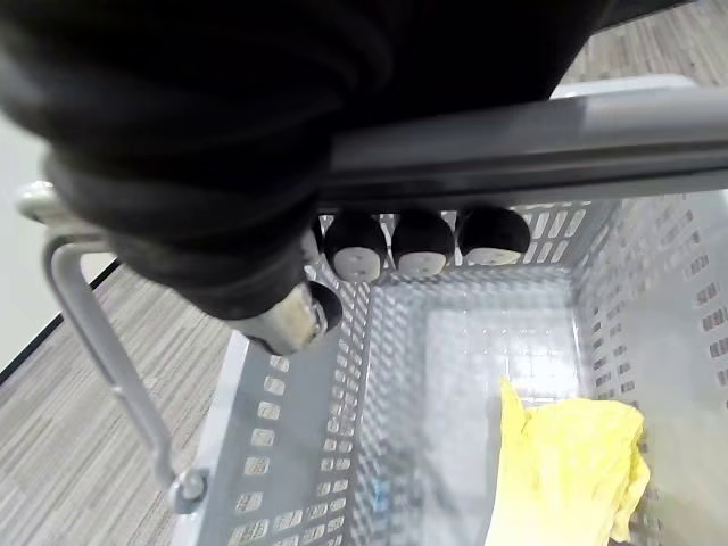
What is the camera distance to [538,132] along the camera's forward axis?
0.220 feet

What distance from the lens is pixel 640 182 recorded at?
0.249 feet

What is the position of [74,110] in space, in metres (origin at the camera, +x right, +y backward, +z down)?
(-0.034, -0.042, -0.021)

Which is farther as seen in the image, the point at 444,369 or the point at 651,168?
the point at 444,369

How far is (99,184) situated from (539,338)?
35.6 cm

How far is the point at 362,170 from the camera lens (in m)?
0.077

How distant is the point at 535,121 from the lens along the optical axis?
6.7 cm

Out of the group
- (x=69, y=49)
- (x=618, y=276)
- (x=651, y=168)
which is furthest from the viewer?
(x=618, y=276)

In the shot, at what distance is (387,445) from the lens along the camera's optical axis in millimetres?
321

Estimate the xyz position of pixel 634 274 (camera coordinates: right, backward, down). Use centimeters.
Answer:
(19.4, -23.9, -0.8)

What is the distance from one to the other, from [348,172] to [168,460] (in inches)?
5.14

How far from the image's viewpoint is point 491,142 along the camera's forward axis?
0.069 metres

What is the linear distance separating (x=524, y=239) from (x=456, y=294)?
0.942 ft

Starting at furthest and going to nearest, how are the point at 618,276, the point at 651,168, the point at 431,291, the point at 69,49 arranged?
the point at 431,291, the point at 618,276, the point at 651,168, the point at 69,49

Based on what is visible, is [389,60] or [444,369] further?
[444,369]

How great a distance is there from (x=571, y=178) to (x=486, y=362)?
28.3 cm

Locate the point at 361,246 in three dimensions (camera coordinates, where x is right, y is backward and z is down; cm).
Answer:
(0.2, -9.5, -1.1)

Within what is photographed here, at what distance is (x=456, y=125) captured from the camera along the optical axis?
71 mm

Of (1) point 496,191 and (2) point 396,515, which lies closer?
(1) point 496,191

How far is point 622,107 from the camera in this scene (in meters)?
0.064

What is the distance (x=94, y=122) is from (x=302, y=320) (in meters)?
0.060

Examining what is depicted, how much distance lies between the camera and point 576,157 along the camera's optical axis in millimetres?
69
